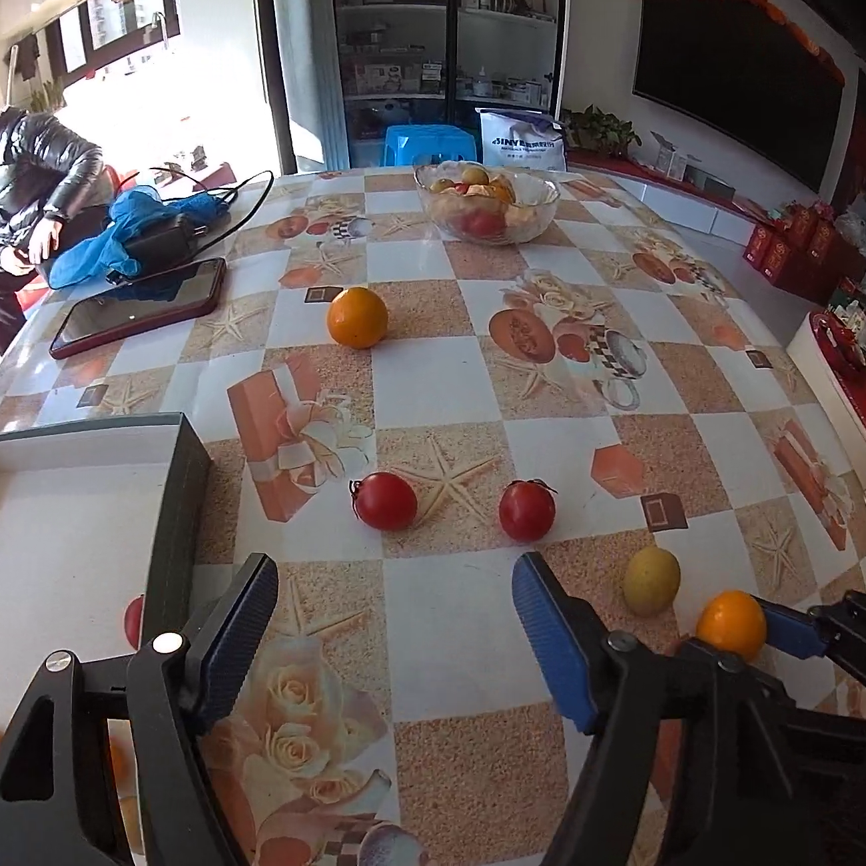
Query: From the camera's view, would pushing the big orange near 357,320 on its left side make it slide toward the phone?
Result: no
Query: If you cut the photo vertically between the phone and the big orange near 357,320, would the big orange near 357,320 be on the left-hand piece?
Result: no
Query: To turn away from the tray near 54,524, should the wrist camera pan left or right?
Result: right
